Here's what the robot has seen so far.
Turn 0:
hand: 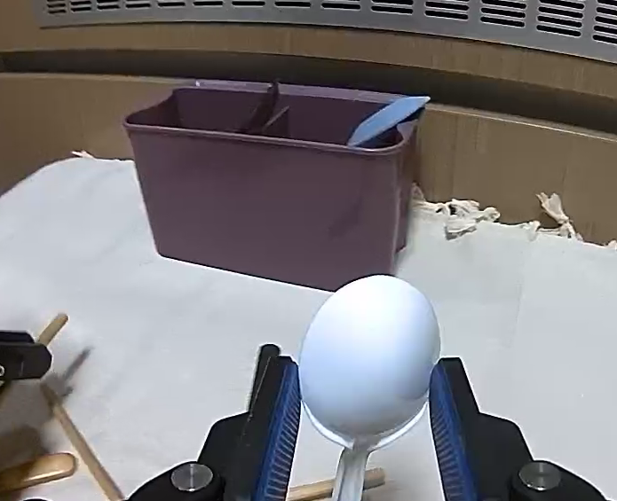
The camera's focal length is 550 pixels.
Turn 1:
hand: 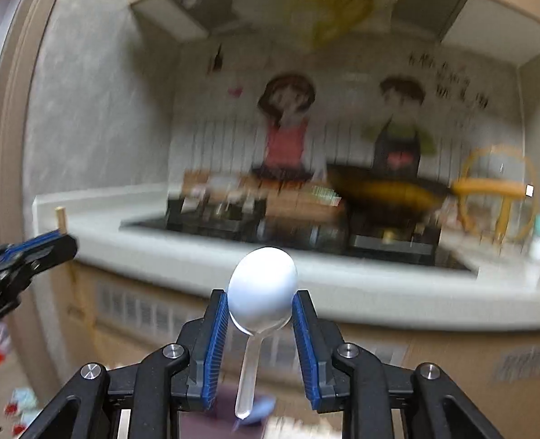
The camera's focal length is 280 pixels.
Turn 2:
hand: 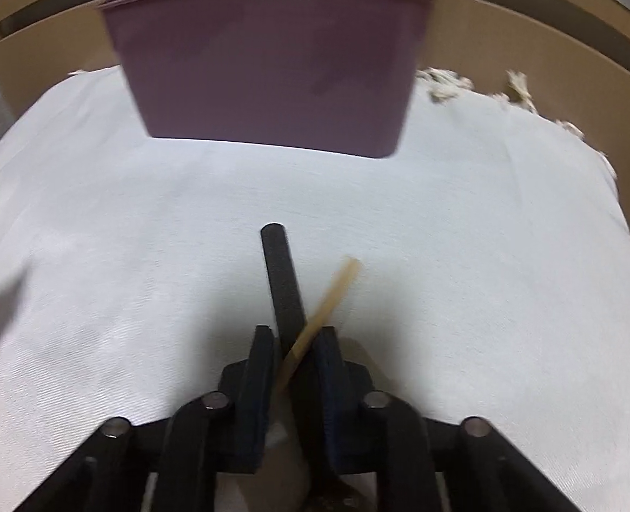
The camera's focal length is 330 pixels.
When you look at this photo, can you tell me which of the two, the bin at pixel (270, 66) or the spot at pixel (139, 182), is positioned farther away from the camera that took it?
spot at pixel (139, 182)
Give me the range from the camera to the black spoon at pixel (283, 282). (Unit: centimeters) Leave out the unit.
14.6
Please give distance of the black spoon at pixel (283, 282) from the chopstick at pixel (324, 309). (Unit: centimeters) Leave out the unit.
2.1
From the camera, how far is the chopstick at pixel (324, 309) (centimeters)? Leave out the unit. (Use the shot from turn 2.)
14.0
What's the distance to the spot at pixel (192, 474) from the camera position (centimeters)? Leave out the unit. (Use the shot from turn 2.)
5.4
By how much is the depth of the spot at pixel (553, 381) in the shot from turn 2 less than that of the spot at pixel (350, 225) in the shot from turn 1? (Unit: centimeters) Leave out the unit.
46.2
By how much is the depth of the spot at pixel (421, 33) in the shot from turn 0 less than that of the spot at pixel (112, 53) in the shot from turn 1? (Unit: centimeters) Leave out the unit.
27.9
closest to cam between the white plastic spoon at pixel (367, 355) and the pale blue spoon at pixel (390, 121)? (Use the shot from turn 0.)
white plastic spoon
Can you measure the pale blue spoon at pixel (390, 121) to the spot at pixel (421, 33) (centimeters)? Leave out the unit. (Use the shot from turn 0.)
8.0
